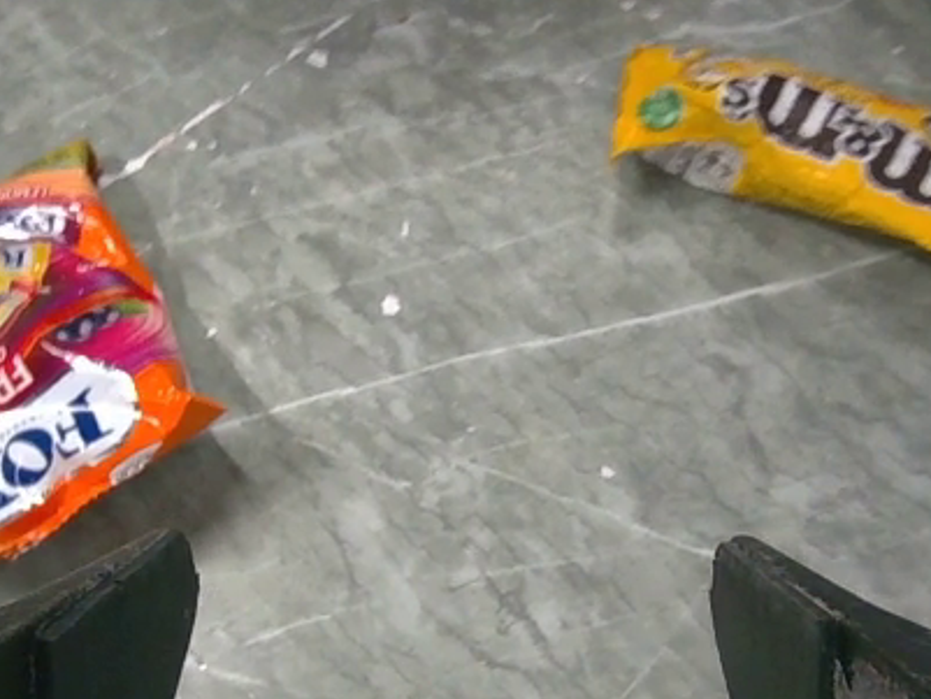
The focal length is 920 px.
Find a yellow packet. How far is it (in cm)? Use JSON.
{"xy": [771, 133], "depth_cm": 28.2}
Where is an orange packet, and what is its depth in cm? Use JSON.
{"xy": [1, 354], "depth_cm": 30.6}
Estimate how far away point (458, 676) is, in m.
0.289
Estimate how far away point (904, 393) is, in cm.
28.8
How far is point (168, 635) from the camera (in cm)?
13.4
